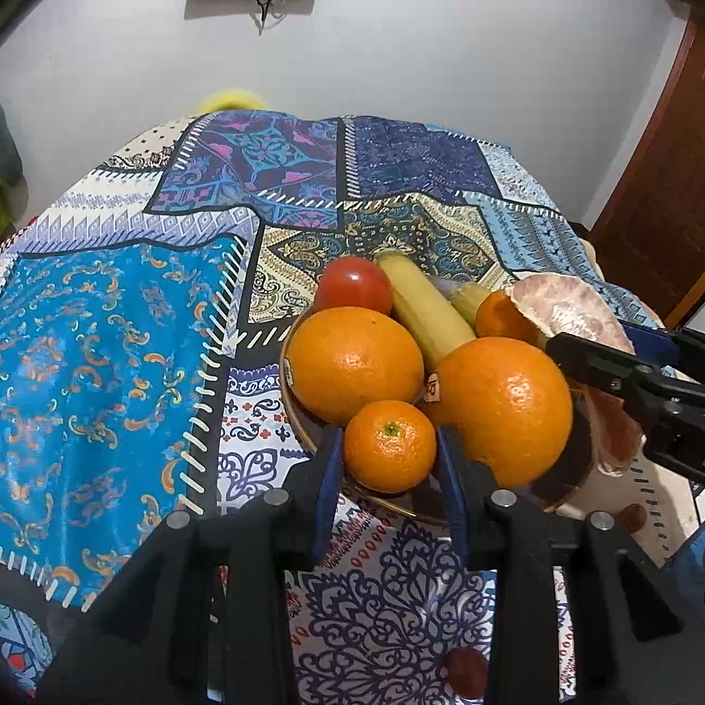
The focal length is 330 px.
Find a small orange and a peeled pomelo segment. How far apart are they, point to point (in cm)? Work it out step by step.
Small orange: at (389, 444), depth ≈ 10.4 cm
Peeled pomelo segment: at (558, 302), depth ≈ 14.7 cm
Offset across the image ≈ 9.7 cm
Depth offset = 14.7 − 10.4 = 4.3 cm
Total distance = √(offset across the image² + depth offset²) = √(9.7² + 4.3²) = 10.6 cm
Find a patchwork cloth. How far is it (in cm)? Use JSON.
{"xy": [121, 339], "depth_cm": 14.9}
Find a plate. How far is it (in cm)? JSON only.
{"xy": [422, 502], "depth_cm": 12.5}
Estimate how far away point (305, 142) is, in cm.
35.5
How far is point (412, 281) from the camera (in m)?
0.208
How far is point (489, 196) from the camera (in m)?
0.382
